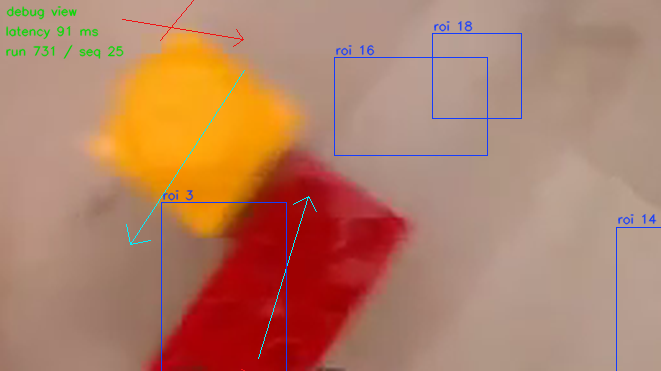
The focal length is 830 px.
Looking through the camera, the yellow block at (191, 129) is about 15.4 centimeters away.
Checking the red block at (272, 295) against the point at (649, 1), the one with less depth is the red block at (272, 295).
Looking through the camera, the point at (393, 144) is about 19.9 centimeters away.
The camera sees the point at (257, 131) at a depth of 15.7 centimeters.
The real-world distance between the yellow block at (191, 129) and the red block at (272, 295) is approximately 3.9 centimeters.
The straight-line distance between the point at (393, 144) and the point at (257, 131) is 5.1 centimeters.
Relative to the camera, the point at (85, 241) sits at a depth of 19.1 centimeters.
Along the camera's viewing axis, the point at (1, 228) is 18.9 centimeters out.
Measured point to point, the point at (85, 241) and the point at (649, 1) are 14.0 centimeters apart.
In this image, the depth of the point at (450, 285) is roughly 19.8 centimeters.
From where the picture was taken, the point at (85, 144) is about 19.2 centimeters away.
